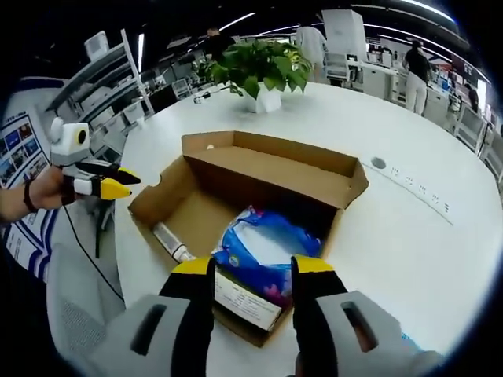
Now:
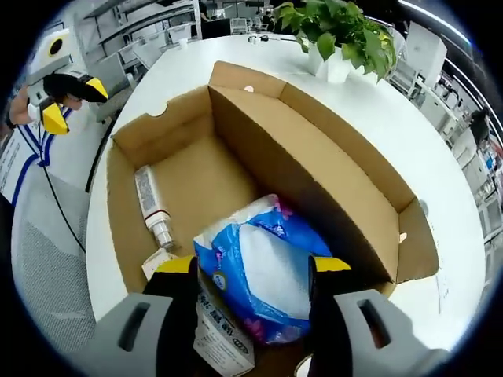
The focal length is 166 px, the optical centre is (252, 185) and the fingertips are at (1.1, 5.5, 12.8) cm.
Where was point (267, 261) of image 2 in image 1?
[259, 241]
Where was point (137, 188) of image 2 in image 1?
[159, 238]
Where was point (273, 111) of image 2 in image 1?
[233, 155]
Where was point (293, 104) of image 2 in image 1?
[245, 144]
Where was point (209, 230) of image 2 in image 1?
[218, 243]
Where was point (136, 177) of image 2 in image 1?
[155, 232]
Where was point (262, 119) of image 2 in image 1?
[228, 164]
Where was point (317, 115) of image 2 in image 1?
[265, 145]
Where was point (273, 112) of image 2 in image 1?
[233, 156]
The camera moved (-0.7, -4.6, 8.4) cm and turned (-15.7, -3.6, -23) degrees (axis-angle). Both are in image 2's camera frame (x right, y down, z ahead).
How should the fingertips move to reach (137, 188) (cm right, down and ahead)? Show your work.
In image 1: (159, 238)
Lens distortion: large, but it has little effect on this depth
With the camera's turn undone = (159, 238) rotated by (15.7, 3.6, 23) degrees = (170, 155)
Disparity in x = 170 - 137 = 33 px
Pixels from centre = 170 - 252 = -82 px
Depth = (focal length × move right - pixels from centre × move ahead) / disparity = (166 × (-0.7) - (-82) × 8.4) / 33 = (-116.2 - (-688.8)) / 33 = 572.6 / 33 = 17.4 cm
Right of the camera ≈ -14.4 cm
Down from the camera ≈ 0.4 cm
Offset = (right, down, depth) - fingertips = (-14.4, 0.4, 17.4) - (1.1, 5.5, 12.8) = (-15.5, -5.1, 4.6) cm
Between the fingers? no
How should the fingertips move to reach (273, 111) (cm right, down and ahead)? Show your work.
In image 1: (233, 155)
Lens distortion: small
With the camera's turn undone = (233, 155) rotated by (15.7, 3.6, 23) degrees = (266, 102)
Disparity in y = 102 - 111 = -9 px, too small to triangulate
Depth by eye ≈ 19.7 cm
Right of the camera ≈ 2.8 cm
Down from the camera ≈ -9.6 cm
Offset = (right, down, depth) - fingertips = (2.8, -9.6, 19.7) - (1.1, 5.5, 12.8) = (1.7, -15.1, 6.9) cm
Between the fingers? no
